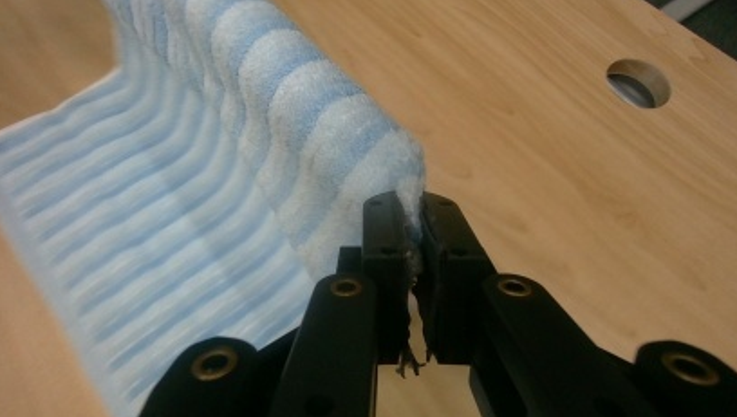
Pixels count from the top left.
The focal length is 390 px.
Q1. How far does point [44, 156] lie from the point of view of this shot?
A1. I'd say 0.257 m.

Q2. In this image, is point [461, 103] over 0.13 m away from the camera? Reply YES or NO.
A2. YES.

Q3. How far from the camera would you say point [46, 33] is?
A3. 0.300 m.

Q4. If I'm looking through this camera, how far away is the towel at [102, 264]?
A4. It's 0.230 m away.

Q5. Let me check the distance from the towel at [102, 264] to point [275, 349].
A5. approx 0.217 m

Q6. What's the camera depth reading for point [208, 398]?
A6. Maybe 0.053 m.

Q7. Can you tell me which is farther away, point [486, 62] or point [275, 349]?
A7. Farther: point [486, 62]

